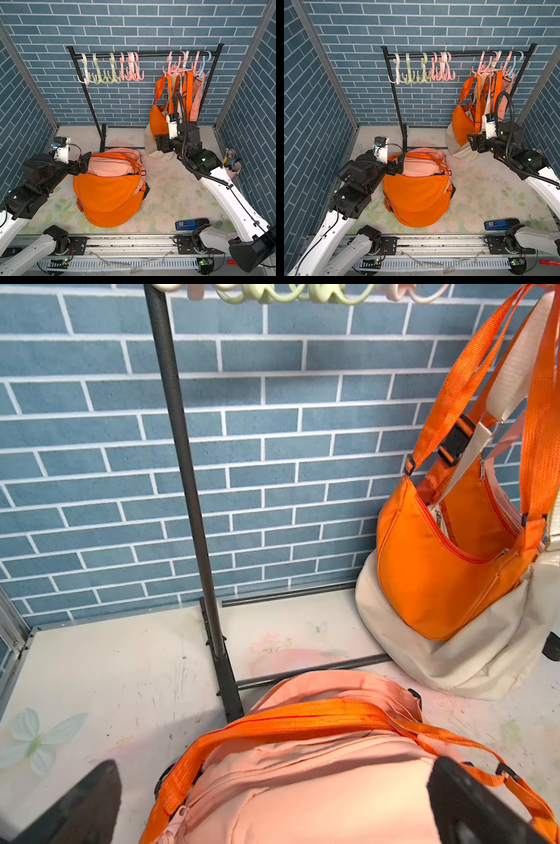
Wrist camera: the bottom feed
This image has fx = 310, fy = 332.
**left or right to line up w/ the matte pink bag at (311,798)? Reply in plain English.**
Compared with the jaws, the matte pink bag at (311,798) is off to the right.

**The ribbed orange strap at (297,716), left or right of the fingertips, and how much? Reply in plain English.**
To be in line with the ribbed orange strap at (297,716), the fingertips should slide 26 mm right.

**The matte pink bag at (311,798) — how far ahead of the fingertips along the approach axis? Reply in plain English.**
Ignoring sideways offset, the matte pink bag at (311,798) is ahead of the fingertips along the approach axis by 100 mm.

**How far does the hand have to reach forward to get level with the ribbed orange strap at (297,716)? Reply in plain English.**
Moving straight along its axis, the tool tip reaches the level of the ribbed orange strap at (297,716) after 195 mm.

